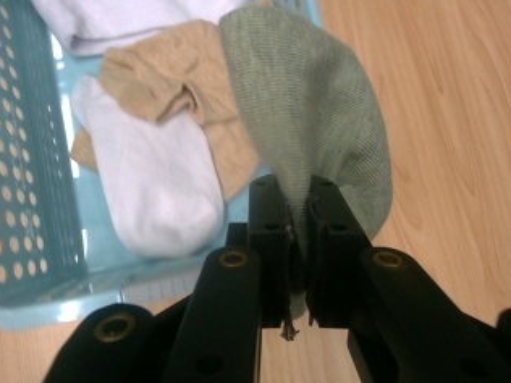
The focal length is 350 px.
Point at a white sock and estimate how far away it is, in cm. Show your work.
Pixel: (154, 160)
Opposite edges: (100, 178), (206, 141)
Apparent size = √((206 − 100)² + (178 − 141)²) = 112 px
Real size ≈ 7.9 cm
Distance = focal length × real size / apparent size = 350 × 7.9 / 112 = 24.7 cm
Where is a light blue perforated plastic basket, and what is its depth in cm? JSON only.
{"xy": [54, 265], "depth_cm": 23.9}
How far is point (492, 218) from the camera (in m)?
0.321
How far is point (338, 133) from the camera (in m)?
0.123
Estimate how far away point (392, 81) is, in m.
0.320
